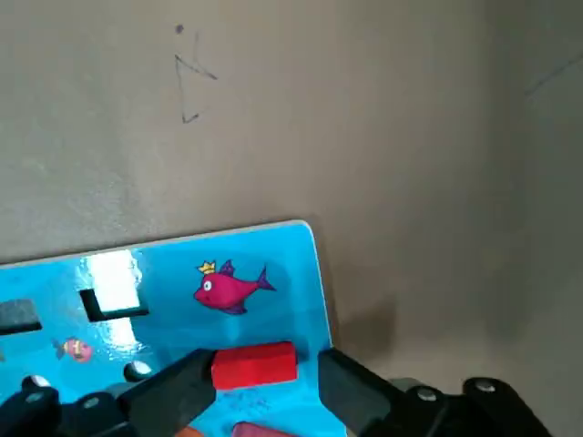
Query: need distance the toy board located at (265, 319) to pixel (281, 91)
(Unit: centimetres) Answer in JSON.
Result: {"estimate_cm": 8.6}
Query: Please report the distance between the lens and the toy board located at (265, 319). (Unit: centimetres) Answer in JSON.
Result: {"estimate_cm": 13.9}
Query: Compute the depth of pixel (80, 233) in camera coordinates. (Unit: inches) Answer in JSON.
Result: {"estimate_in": 5.3}
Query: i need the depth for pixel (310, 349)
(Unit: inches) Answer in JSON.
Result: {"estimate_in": 5.6}
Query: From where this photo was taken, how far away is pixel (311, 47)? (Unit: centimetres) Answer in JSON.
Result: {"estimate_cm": 11.6}
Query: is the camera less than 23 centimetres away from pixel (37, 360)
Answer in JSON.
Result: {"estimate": true}
